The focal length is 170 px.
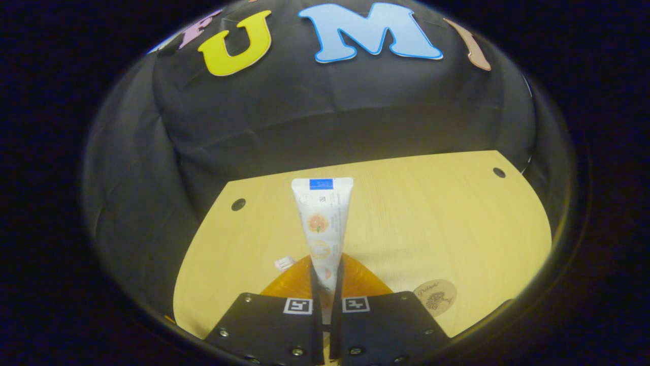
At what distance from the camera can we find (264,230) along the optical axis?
362 millimetres

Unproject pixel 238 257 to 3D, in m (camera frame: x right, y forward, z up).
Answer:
(-0.178, 0.310, -0.145)

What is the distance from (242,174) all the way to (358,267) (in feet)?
2.419

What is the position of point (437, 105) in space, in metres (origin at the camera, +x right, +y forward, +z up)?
(0.361, 0.344, 0.327)

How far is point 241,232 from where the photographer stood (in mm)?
371

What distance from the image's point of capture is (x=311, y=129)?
0.504 m

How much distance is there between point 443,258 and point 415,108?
1.519ft

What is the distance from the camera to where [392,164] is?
0.474 meters

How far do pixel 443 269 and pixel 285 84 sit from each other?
0.637 m

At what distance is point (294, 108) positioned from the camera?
45.1 cm

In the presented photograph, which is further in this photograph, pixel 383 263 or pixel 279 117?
pixel 279 117

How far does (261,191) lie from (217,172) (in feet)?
1.410

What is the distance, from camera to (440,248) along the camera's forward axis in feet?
0.764

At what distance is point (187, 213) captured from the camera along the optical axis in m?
0.765

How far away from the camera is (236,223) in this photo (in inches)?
15.75

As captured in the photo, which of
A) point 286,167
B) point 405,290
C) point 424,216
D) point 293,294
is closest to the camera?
point 293,294

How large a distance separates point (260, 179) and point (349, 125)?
0.359 meters

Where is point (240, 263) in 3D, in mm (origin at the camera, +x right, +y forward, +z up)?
(-167, 298, -152)

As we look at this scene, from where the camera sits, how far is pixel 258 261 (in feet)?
0.971

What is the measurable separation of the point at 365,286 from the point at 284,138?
56.8 cm

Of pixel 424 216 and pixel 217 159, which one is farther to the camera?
pixel 217 159

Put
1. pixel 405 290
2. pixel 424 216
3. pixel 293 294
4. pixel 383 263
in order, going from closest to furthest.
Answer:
pixel 293 294, pixel 405 290, pixel 383 263, pixel 424 216

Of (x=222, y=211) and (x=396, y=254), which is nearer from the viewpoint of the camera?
(x=396, y=254)
